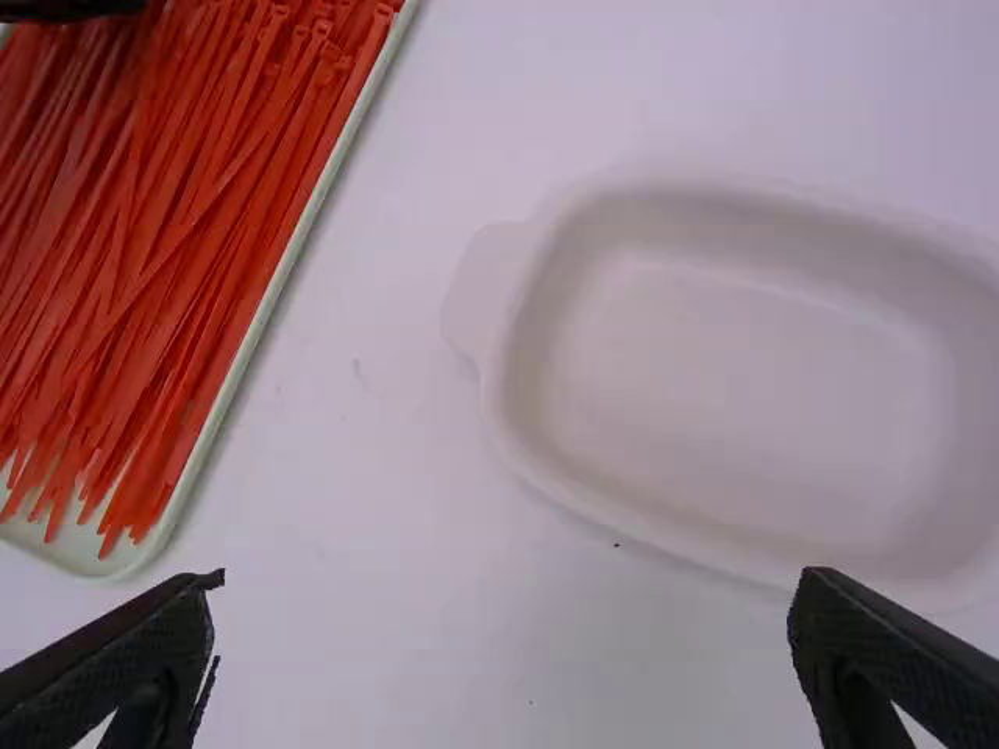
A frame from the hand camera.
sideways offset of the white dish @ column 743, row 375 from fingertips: Right: 10.0 centimetres.
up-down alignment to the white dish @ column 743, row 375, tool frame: Down: 3.7 centimetres.
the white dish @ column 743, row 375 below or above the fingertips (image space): Above.
